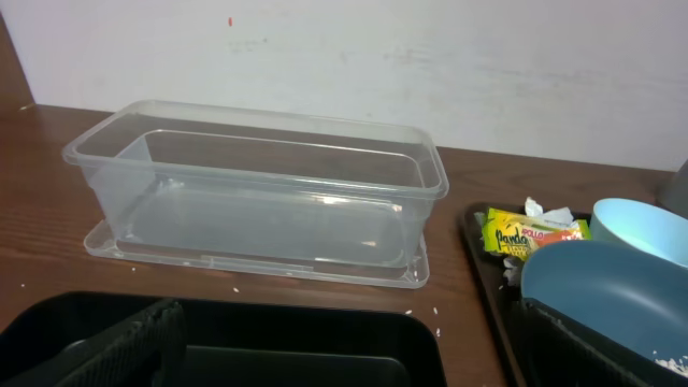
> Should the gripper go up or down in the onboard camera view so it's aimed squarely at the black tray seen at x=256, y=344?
down
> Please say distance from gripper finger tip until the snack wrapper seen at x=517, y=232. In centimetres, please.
30.5
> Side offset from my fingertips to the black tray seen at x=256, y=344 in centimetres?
left by 6.5
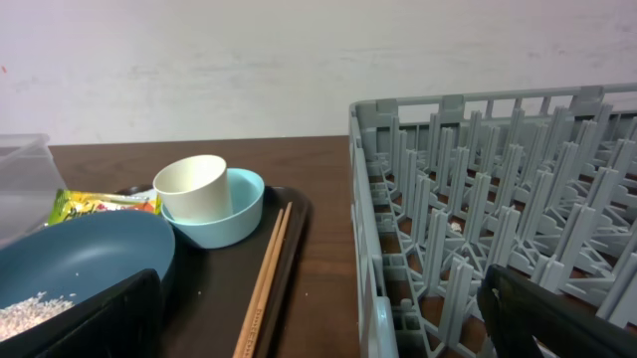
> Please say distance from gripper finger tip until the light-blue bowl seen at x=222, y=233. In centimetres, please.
27.3
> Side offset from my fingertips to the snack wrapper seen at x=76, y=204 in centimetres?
left by 28.6
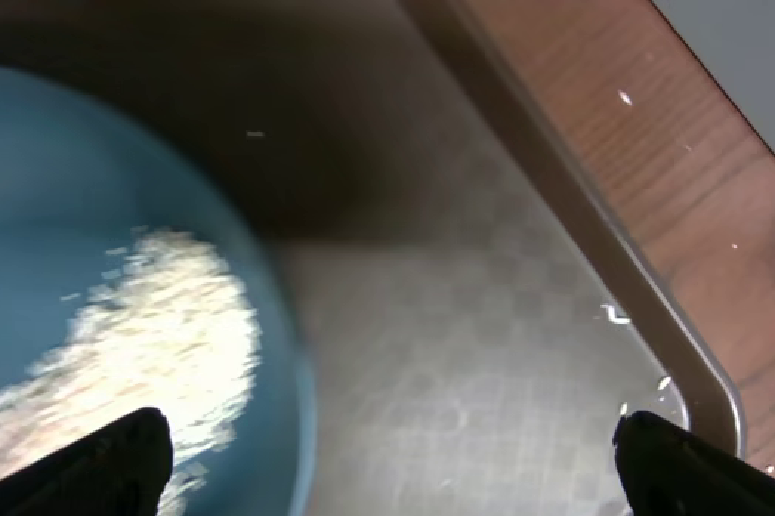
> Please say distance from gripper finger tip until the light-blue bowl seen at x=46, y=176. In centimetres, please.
16.5
